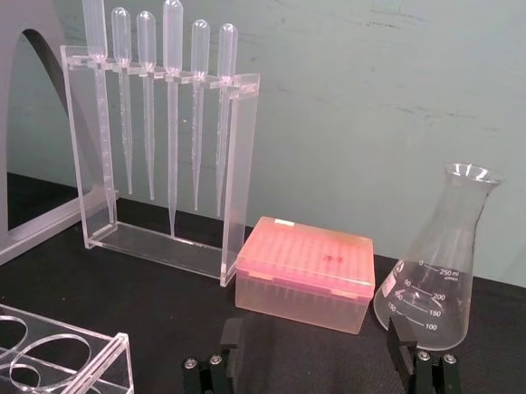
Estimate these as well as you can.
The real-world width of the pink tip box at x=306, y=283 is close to 0.12 m.
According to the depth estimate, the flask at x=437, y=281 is 0.29 m from the camera.
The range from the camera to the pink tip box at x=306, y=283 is 0.30 m.
